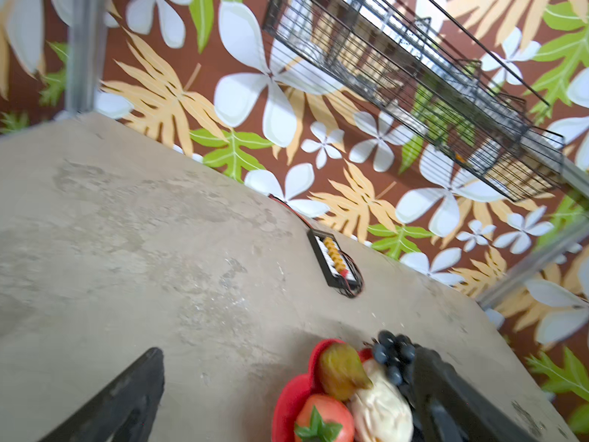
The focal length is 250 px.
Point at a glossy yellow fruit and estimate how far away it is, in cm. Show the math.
Pixel: (342, 377)
Edge pixels: (320, 382), (361, 361)
Size in pixels = √((361 - 320)² + (382 - 361)²) = 46 px
Physical size ≈ 4.7 cm
Depth = focal length · physical size / size in pixels = 250 · 4.7 / 46 = 25.5 cm
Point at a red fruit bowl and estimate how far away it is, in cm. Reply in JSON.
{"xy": [303, 386], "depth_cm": 24.9}
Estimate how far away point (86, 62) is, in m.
0.478
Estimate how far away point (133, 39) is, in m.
0.483
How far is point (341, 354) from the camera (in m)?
0.269
